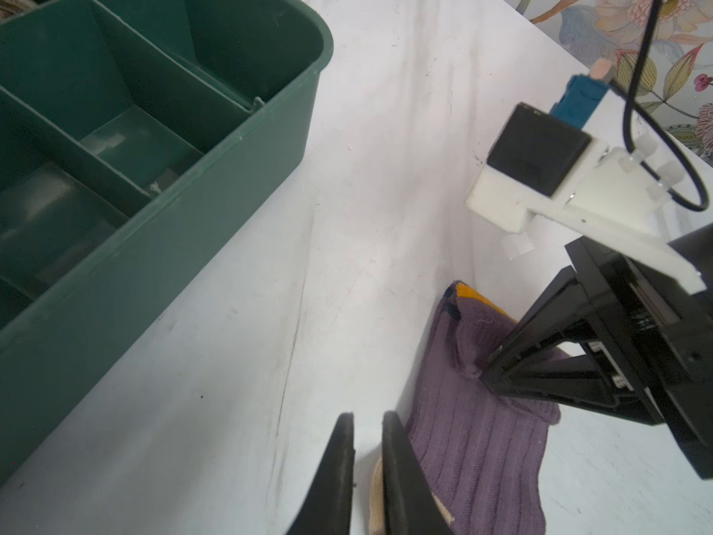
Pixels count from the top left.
Camera-to-point at x=707, y=30 range (centimetres)? Leave out the unit.
=> 34.4
Camera-to-point at x=374, y=290 range (centimetres)? Leave out the unit.
=> 20.5
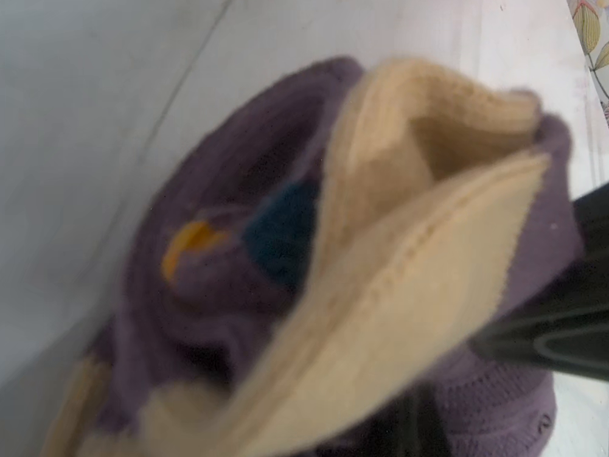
Camera-to-point at x=558, y=258 range (centimetres)? Leave out the unit.
=> 6.2
Camera-to-point at x=145, y=34 range (centimetres)? Leave out the unit.
=> 9.3
